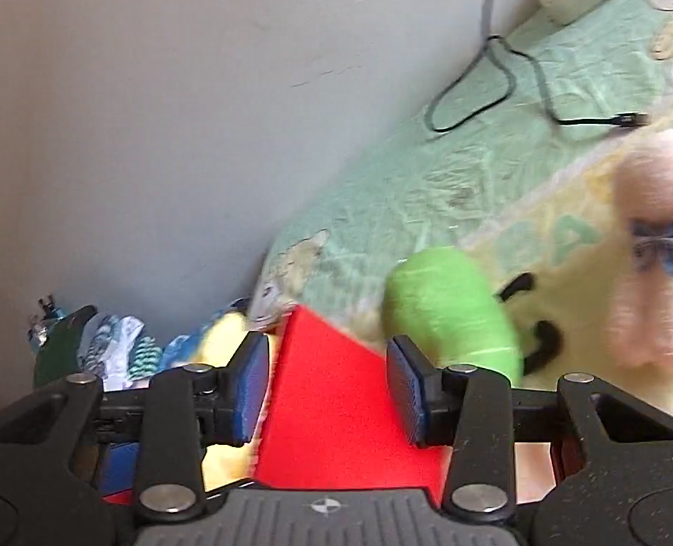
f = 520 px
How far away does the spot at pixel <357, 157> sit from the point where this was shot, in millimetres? 726
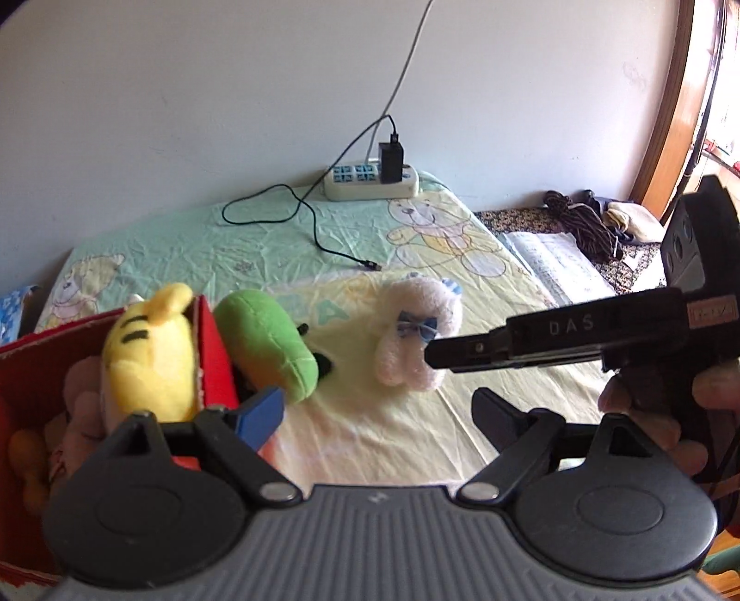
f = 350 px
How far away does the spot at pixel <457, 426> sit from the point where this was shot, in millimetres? 306
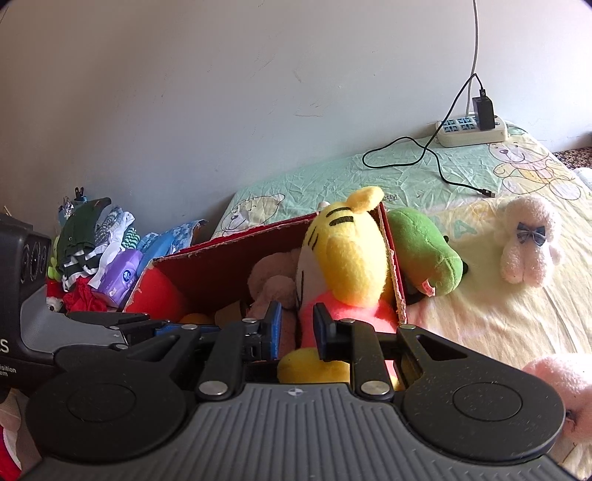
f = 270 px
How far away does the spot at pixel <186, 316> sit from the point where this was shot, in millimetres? 338
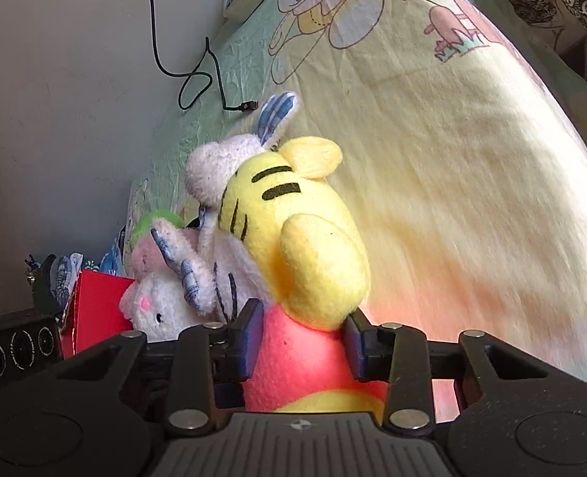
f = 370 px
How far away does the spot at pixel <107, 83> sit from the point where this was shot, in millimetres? 629
